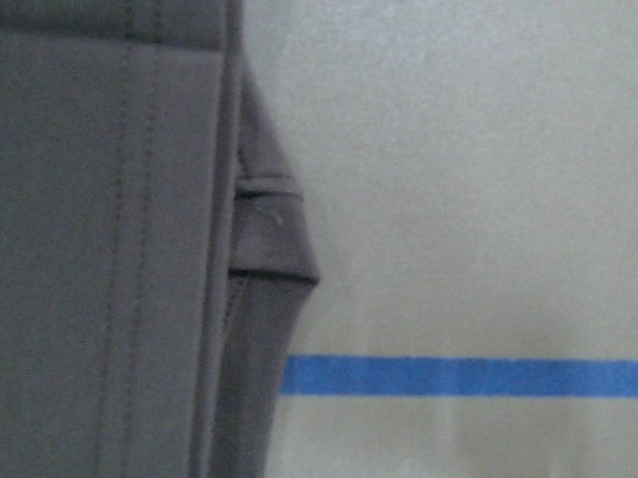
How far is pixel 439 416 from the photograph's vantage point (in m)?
0.154

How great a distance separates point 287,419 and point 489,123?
8.8cm

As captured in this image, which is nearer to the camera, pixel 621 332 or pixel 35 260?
pixel 35 260

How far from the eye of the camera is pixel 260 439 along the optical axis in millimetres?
147

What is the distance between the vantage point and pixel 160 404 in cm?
14.1

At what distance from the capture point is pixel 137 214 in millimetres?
142

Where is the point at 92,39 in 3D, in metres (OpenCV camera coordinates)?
(-0.049, -0.043, 0.139)

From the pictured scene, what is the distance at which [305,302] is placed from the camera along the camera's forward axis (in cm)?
14.8

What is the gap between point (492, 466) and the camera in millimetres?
156

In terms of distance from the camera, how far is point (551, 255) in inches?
6.17

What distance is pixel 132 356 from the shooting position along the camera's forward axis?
0.141m

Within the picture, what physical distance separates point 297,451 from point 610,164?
4.21 inches

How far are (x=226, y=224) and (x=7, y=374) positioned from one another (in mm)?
57

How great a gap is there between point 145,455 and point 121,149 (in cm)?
6.8

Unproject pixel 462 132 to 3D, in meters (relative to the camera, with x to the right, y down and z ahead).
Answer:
(0.036, -0.027, 0.154)

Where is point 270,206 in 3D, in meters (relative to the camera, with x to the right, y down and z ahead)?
(-0.011, -0.007, 0.145)

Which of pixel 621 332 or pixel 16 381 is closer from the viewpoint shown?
pixel 16 381

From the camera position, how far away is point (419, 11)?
0.499 ft

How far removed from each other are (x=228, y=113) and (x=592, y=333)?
0.106 m

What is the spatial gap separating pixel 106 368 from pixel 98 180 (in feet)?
0.136
